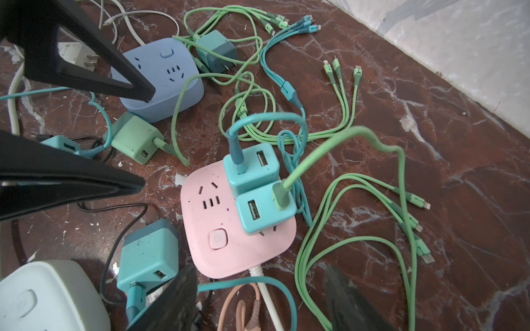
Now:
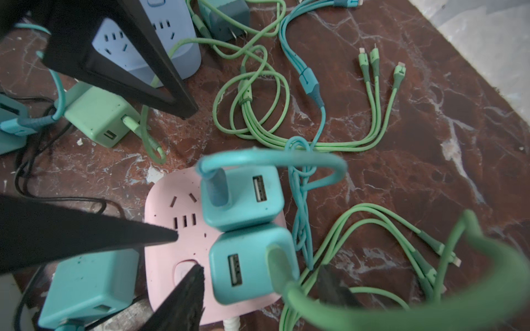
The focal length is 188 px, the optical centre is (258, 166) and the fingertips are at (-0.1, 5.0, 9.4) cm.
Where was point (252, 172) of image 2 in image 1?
[256, 149]
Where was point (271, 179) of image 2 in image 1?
[269, 151]
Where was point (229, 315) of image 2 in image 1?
[253, 264]
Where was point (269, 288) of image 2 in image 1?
[279, 217]
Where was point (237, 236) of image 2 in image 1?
[251, 189]
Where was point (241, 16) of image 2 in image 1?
[230, 53]
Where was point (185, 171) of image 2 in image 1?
[206, 167]
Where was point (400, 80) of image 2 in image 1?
[359, 79]
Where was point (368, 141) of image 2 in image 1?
[342, 127]
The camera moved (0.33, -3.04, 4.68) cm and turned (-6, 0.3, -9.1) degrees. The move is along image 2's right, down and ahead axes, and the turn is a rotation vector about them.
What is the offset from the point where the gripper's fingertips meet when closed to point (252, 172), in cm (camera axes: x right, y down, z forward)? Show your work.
In image 1: (256, 149)
Lens distortion: small
Corrected for the turn = (256, 149) rotated by (6, -0.3, 9.1) degrees = (259, 129)
Disparity in y = 129 - 172 = -43 px
Pixels from centre = 129 - 166 = -37 px
Depth = (focal length × move down - pixels from centre × move ahead) / disparity = (188 × (-3.04) - (-37) × 4.68) / (-43) = (-571.52 - (-173.16)) / (-43) = -398.36 / (-43) = 9.3 cm
Right of the camera = (x - centre x) × depth / focal length = (252 - 258) × 9.3 / 188 = -0.3 cm
Down from the camera = (y - centre y) × depth / focal length = (172 - 166) × 9.3 / 188 = 0.3 cm
From the fingertips = (right, down, depth) - fingertips = (-0.3, 0.3, 9.3) - (-0.1, 5.0, 9.4) = (-0.2, -4.7, -0.1) cm
Would the fingertips close on that exact spot? no
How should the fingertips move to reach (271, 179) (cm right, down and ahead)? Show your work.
In image 1: (269, 151)
Lens distortion: small
Corrected for the turn = (269, 151) rotated by (6, -0.3, 9.1) degrees = (272, 133)
Disparity in y = 133 - 179 = -46 px
Pixels from centre = 133 - 166 = -33 px
Depth = (focal length × move down - pixels from centre × move ahead) / disparity = (188 × (-3.04) - (-33) × 4.68) / (-46) = (-571.52 - (-154.44)) / (-46) = -417.08 / (-46) = 9.1 cm
Right of the camera = (x - centre x) × depth / focal length = (271 - 258) × 9.1 / 188 = 0.6 cm
Down from the camera = (y - centre y) × depth / focal length = (179 - 166) × 9.1 / 188 = 0.6 cm
From the fingertips = (right, down, depth) - fingertips = (0.6, 0.6, 9.1) - (-0.1, 5.0, 9.4) = (0.7, -4.4, -0.3) cm
Would the fingertips close on that exact spot? no
